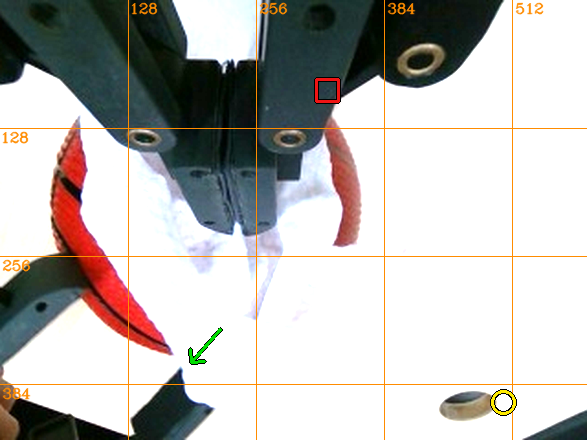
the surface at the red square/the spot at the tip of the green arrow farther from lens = The spot at the tip of the green arrow
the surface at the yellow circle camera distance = 36.3 cm
